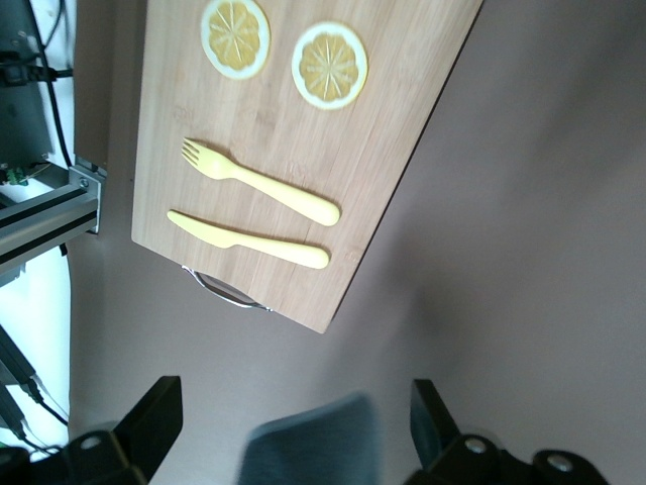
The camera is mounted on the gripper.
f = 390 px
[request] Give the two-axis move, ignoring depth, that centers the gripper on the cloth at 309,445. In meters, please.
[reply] It needs 0.001 meters right and 0.085 meters down.
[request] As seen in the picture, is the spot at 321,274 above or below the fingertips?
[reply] The spot at 321,274 appears above the fingertips in the picture.
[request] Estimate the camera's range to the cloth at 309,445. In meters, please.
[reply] Roughly 0.260 meters from the viewpoint.
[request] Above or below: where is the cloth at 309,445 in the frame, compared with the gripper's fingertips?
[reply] The cloth at 309,445 appears below the gripper's fingertips in the frame.
